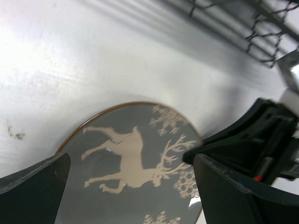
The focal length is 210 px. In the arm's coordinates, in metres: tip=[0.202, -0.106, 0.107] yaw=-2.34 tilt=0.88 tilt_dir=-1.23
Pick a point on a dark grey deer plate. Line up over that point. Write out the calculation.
Dark grey deer plate: at (131, 178)
Going straight down, the gripper lands at: (95, 140)
Error right in the picture ≈ 0.046 m
Error up in the picture ≈ -0.053 m
Picture right, in the arm's axes = (cos(yaw), sin(yaw)) = (cos(-2.34), sin(-2.34)) = (-0.696, -0.718)
Picture up, in the arm's axes = (-sin(yaw), cos(yaw)) = (0.718, -0.696)
Move = error right × picture right + error up × picture up = 0.046 × (-0.696, -0.718) + (-0.053) × (0.718, -0.696) = (-0.070, 0.004) m
Target = tip + move = (0.202, -0.106) + (-0.070, 0.004) = (0.132, -0.102) m
Distance to move = √((-0.070)² + 0.004²) = 0.070 m
Lined up to begin with (within 0.02 m)? 0.070 ≥ 0.02, so no
